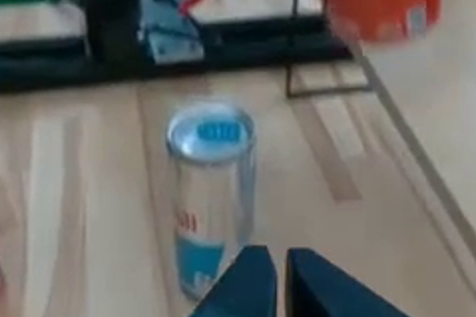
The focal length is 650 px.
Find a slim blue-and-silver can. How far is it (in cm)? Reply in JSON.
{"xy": [210, 136], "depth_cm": 37.3}
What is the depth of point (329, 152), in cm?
56.9
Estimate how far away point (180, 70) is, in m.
0.651
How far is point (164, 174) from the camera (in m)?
0.548
